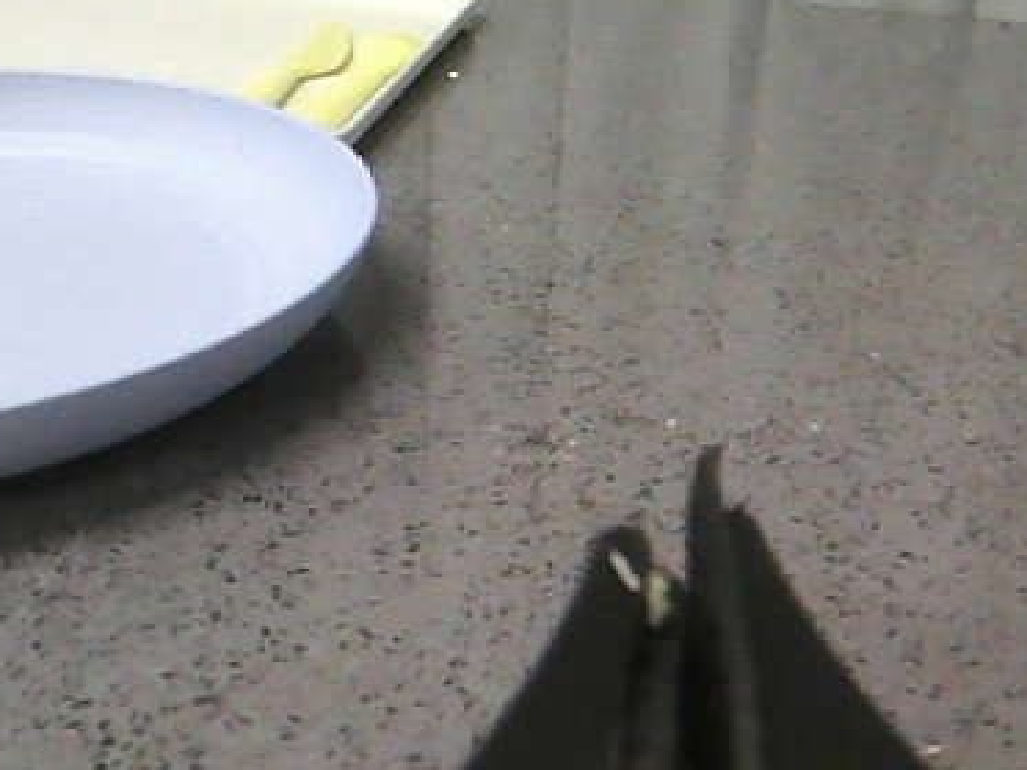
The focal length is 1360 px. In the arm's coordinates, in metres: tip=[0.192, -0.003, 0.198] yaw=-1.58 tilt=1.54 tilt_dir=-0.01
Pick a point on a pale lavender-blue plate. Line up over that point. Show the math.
Pale lavender-blue plate: pixel (15, 274)
Where the gripper would land: below the picture
Error right in the picture ≈ -0.173 m
Error up in the picture ≈ 0.245 m
Picture right, in the arm's axes = (cos(yaw), sin(yaw)) = (cos(-1.58), sin(-1.58)) = (-0.009, -1.000)
Picture up, in the arm's axes = (-sin(yaw), cos(yaw)) = (1.000, -0.009)
Move = error right · picture right + error up · picture up = -0.173 · (-0.009, -1.000) + 0.245 · (1.000, -0.009) = (0.247, 0.171) m
Target = tip + move = (0.192, -0.003) + (0.247, 0.171) = (0.439, 0.168) m
Length of the move = √(0.247² + 0.171²) = 0.300 m
Lined up to begin with (within 0.02 m)? 0.300 ≥ 0.02, so no
